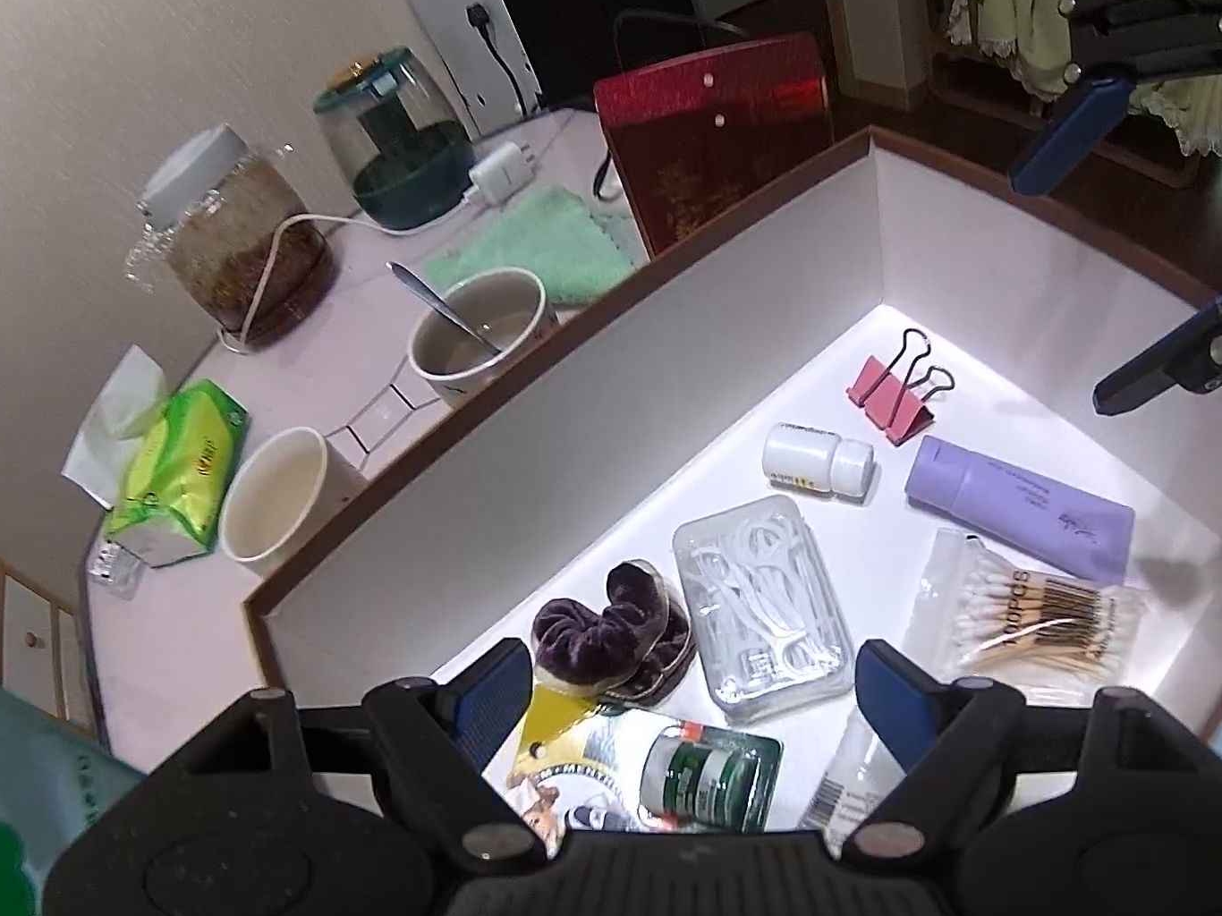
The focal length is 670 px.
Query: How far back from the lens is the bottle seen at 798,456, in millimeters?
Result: Approx. 297 mm
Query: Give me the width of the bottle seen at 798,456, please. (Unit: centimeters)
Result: Approx. 2.7 cm
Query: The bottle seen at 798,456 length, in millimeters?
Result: Approx. 50 mm
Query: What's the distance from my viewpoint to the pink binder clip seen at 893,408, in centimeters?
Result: Approx. 31.4 cm
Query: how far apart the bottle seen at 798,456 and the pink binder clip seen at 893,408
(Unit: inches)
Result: Approx. 2.3 in
